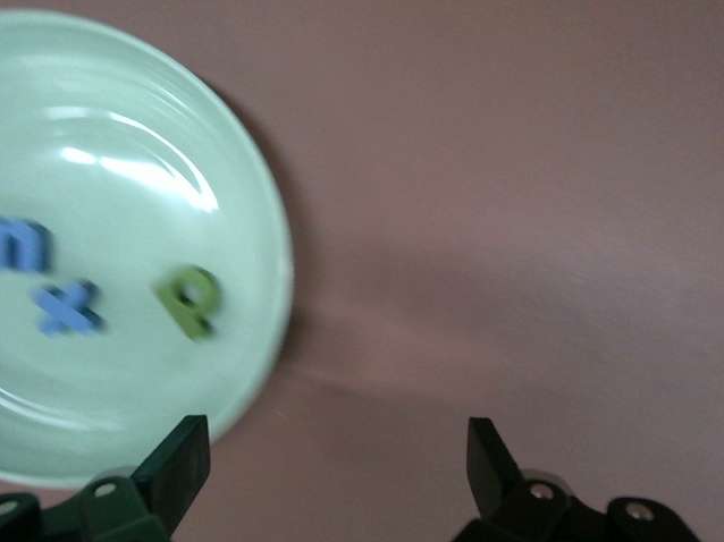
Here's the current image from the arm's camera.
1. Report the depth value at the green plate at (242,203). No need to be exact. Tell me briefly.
Approximately 0.20 m.
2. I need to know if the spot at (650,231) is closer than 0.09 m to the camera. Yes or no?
No
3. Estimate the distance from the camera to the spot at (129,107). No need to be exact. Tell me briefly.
0.19 m or so.
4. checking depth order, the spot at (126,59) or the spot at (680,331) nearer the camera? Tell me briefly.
The spot at (126,59) is nearer.
